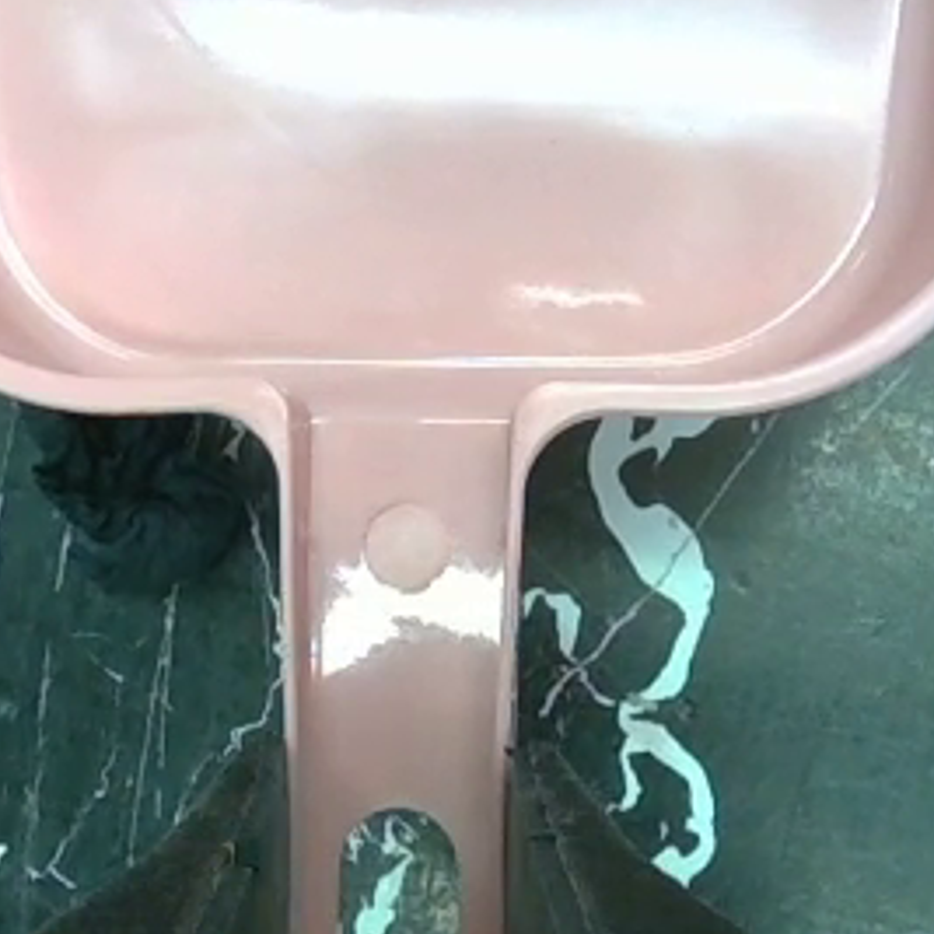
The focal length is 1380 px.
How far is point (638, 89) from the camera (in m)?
0.17
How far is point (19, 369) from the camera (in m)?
0.14
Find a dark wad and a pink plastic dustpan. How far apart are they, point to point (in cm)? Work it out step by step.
Dark wad: at (127, 501), depth: about 25.1 cm
Pink plastic dustpan: at (414, 64), depth: about 17.4 cm
Offset across the image: about 7.3 cm
Depth offset = 25.1 - 17.4 = 7.7 cm
Straight-line distance = sqrt(offset across the image^2 + depth offset^2) = sqrt(7.3^2 + 7.7^2) = 10.6 cm
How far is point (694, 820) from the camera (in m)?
0.23
